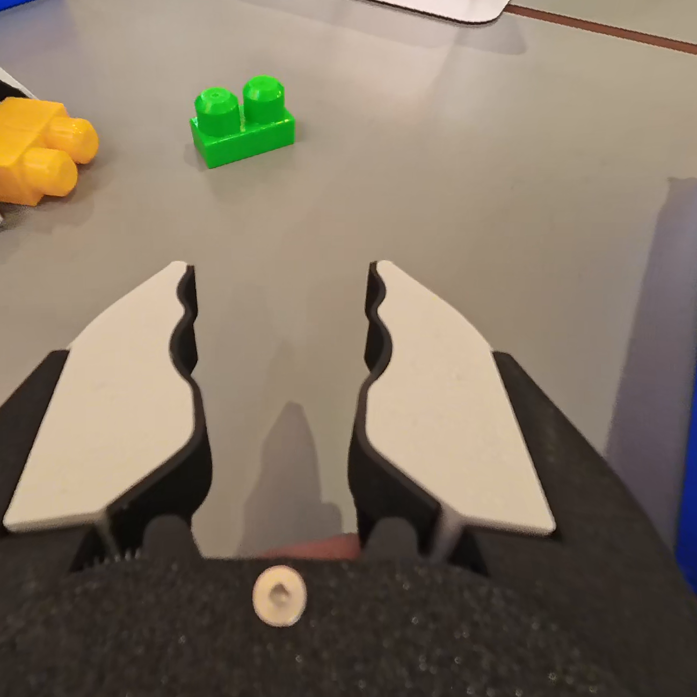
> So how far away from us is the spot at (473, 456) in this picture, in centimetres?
7.6
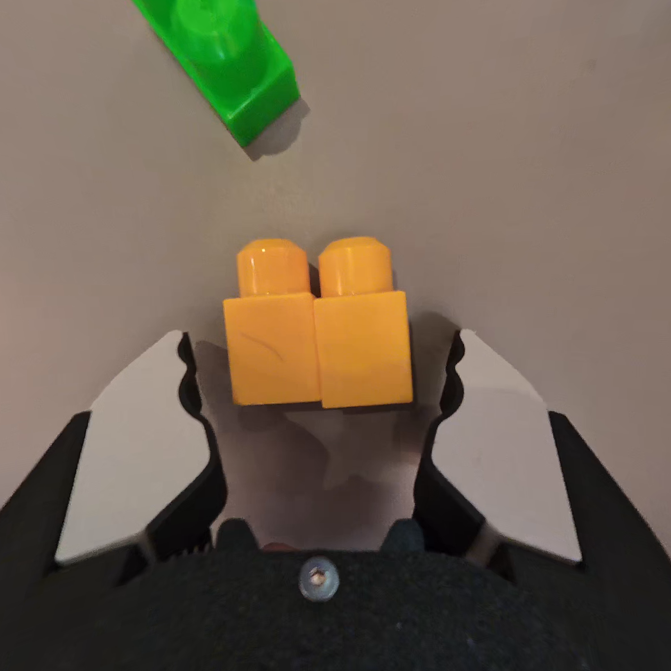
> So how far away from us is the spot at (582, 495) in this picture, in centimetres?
6.5
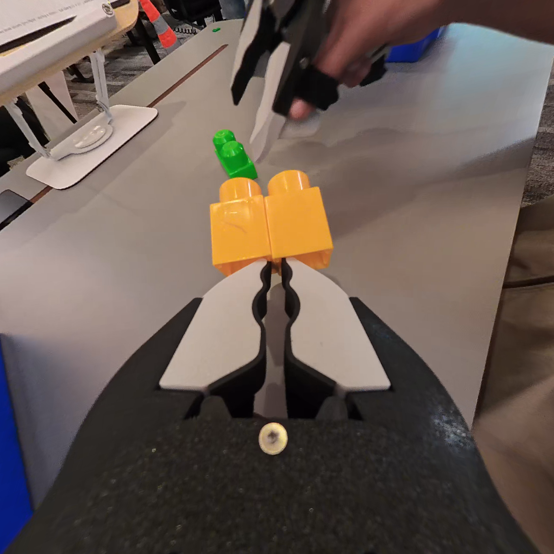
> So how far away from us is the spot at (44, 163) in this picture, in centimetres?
42.1
